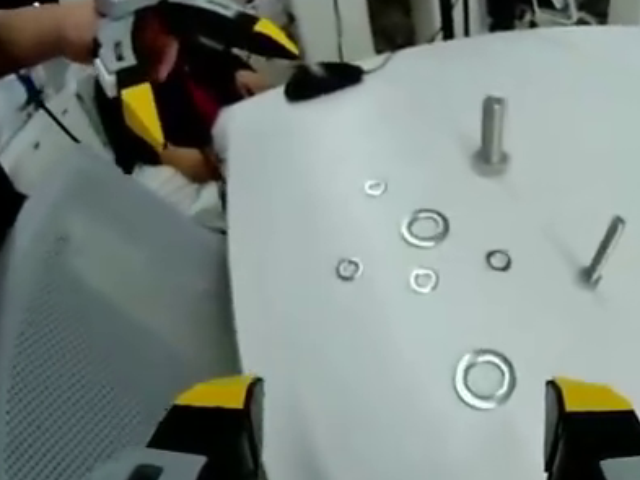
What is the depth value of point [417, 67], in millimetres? 431 millimeters
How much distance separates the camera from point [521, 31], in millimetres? 464 millimeters
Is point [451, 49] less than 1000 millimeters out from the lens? Yes
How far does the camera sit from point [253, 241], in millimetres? 292 millimeters
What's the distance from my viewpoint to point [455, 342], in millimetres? 186 millimeters
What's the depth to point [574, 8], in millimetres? 1326 millimeters
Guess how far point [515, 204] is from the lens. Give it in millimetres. 235 millimeters
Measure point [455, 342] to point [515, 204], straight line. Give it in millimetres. 125 millimeters
